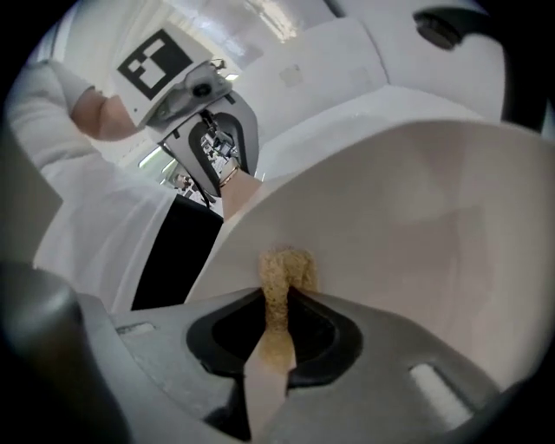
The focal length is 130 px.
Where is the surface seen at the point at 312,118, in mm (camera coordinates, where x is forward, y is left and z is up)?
(303, -95, 288)

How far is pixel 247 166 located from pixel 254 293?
0.137m

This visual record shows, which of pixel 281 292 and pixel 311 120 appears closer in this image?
pixel 281 292

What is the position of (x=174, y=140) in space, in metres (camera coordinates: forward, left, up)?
(0.089, 0.094, 0.073)

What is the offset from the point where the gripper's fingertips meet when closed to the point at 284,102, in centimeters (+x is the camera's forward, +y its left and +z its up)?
(20.0, -2.3, 40.3)

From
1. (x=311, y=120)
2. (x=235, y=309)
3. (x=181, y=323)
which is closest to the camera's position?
(x=181, y=323)

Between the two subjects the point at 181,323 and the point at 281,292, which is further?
the point at 281,292

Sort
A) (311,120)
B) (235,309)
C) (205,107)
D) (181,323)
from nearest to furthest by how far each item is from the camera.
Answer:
(181,323) < (235,309) < (205,107) < (311,120)

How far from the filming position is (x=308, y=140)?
0.259 metres

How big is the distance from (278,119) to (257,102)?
0.085 m

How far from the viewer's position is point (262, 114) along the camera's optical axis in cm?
34.3

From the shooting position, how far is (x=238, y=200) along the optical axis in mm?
122

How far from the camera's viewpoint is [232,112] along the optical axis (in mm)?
108

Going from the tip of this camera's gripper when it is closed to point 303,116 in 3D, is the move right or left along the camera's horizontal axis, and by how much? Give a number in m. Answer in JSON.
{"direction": "right", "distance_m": 0.080}

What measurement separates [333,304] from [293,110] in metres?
0.458

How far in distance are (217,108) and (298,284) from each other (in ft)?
0.599

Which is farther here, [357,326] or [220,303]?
[220,303]

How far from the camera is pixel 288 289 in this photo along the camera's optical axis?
0.101 metres

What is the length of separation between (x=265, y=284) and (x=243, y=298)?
0.083 feet

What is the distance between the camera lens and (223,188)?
0.138m

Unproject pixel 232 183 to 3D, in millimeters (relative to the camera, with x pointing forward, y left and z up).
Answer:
(135, 50, 42)

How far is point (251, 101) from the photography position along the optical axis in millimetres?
312

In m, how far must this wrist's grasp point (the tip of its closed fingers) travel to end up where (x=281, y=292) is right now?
0.013

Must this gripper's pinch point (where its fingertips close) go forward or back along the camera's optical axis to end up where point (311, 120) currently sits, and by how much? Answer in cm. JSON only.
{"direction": "forward", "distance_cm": 19.2}

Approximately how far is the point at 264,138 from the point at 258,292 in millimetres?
457

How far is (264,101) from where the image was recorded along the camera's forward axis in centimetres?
31.1

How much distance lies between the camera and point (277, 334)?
0.086m
